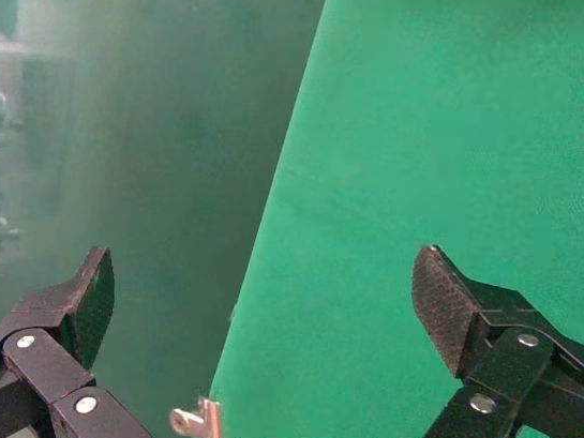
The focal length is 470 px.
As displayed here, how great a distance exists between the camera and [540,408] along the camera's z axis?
0.11 metres

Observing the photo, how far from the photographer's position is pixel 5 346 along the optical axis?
95 millimetres

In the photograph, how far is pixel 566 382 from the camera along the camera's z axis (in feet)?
0.35

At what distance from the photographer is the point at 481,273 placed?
240mm

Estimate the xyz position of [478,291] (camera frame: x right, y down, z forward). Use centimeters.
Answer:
(5.0, 2.0, 13.3)

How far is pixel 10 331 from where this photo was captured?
4.02 inches

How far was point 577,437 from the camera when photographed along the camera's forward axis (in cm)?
10.5

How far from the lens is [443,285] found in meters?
0.14

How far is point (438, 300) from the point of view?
0.15m

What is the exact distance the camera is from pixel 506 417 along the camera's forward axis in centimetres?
8.6
